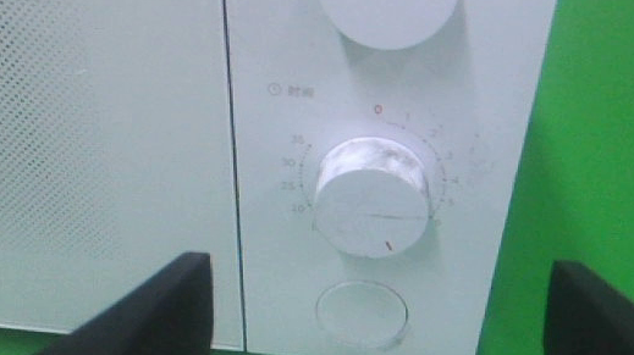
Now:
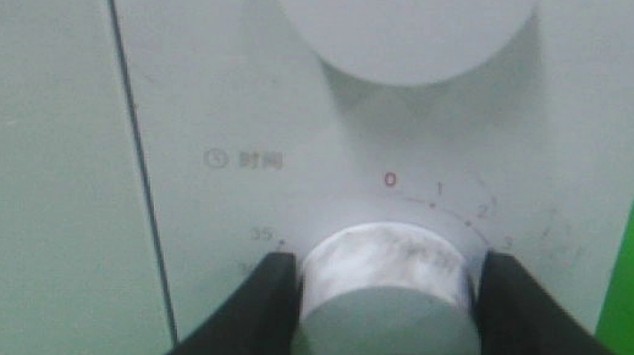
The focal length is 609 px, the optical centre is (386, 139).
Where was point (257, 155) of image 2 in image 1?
[298, 88]
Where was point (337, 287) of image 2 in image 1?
[343, 169]
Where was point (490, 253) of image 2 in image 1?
[438, 160]
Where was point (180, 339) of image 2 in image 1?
[241, 207]
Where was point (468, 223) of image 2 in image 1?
[424, 140]
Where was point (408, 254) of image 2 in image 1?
[387, 155]
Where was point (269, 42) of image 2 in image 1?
[310, 21]
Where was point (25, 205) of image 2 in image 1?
[157, 111]
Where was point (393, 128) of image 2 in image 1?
[380, 77]
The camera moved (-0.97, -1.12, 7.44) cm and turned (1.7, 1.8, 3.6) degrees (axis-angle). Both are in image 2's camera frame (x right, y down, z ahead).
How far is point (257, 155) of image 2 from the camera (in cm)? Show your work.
Same point in image 1: (298, 88)
Lens distortion: small
Corrected for the turn = (298, 88) rotated by (-1.7, -1.8, -3.6) degrees = (276, 112)
Shift in y = 112 − 155 = -43 px
Pixels from centre = 112 − 139 = -27 px
Depth = (focal length × move down − pixels from centre × move ahead) / shift = (609 × (-1.12) − (-27) × 7.44) / (-43) = (-682.08 − (-200.88)) / (-43) = -481.2 / (-43) = 11.2 cm
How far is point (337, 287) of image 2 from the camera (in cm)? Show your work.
Same point in image 1: (343, 169)
Lens distortion: small
Corrected for the turn = (343, 169) rotated by (-1.7, -1.8, -3.6) degrees = (326, 190)
Shift in y = 190 − 287 = -97 px
Pixels from centre = 190 − 139 = 51 px
Depth = (focal length × move down − pixels from centre × move ahead) / shift = (609 × (-1.12) − 51 × 7.44) / (-97) = (-682.08 − 379.44) / (-97) = -1061.52 / (-97) = 10.9 cm
